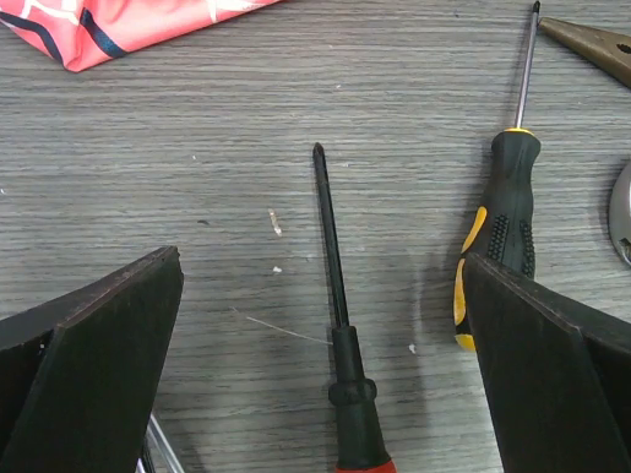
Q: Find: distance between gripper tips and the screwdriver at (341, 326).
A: 30 mm
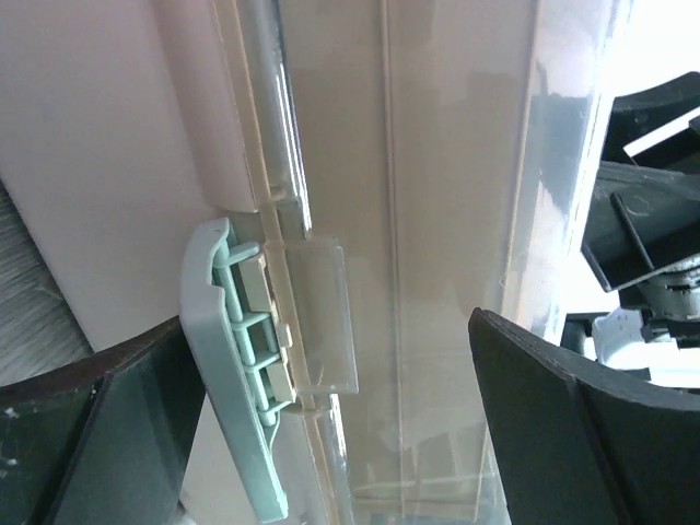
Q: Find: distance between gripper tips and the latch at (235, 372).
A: 50 mm
